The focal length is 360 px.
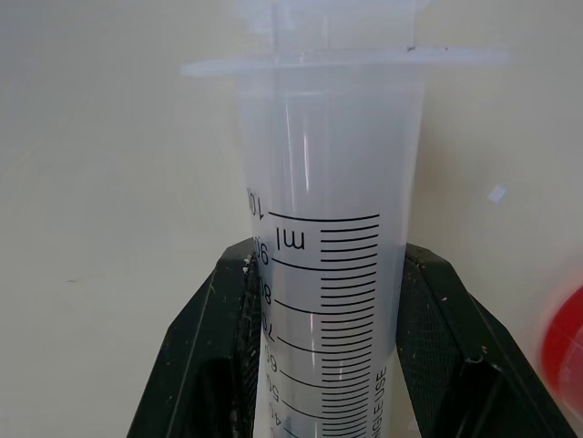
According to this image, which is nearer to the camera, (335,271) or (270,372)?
(335,271)

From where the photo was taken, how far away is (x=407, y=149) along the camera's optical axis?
7.4 cm

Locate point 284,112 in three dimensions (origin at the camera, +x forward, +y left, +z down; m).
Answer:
(0.068, 0.001, -0.020)

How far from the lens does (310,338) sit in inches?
3.20

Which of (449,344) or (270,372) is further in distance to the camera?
(270,372)

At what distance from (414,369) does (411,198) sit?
0.037 meters

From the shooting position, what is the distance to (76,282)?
0.114 meters

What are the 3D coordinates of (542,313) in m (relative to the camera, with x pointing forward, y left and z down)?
(0.120, -0.086, 0.032)

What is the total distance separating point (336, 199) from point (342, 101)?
1.8 centimetres

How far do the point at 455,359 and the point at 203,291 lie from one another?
0.156 feet

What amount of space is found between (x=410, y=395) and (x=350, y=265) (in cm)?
3.5

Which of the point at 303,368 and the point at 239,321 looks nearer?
the point at 239,321

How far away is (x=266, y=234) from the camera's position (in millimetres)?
79

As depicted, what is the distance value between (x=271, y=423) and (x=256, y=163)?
7.6 centimetres

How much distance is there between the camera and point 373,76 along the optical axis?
6.6cm

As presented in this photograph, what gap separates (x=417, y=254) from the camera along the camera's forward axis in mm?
82

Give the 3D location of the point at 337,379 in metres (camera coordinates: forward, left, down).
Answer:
(0.085, -0.011, 0.038)

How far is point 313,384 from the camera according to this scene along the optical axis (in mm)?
86

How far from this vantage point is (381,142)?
0.070 m

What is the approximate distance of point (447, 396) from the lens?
6.2cm
